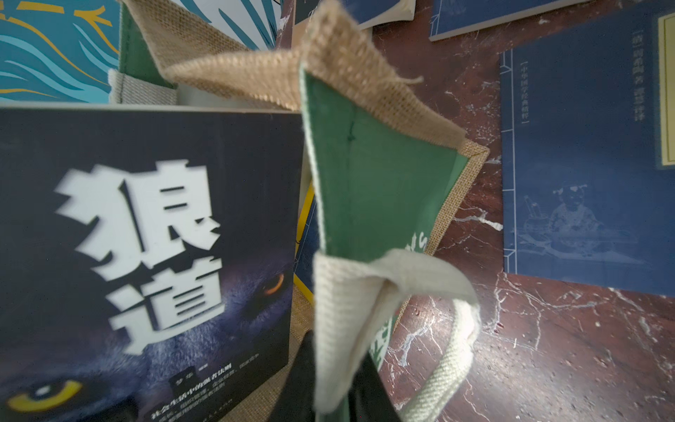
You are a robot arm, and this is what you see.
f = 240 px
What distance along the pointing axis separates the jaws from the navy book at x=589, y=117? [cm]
I'd say 12.6 cm.
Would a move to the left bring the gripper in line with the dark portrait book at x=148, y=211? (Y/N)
Y
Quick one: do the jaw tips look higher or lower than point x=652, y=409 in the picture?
In the picture, the jaw tips appear higher than point x=652, y=409.
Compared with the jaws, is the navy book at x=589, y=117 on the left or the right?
Pretty sure it's right.
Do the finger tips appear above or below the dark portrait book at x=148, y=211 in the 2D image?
The finger tips appear below the dark portrait book at x=148, y=211 in the 2D image.
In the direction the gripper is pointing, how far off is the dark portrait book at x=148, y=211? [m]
Roughly 0.023 m ahead of the tips.
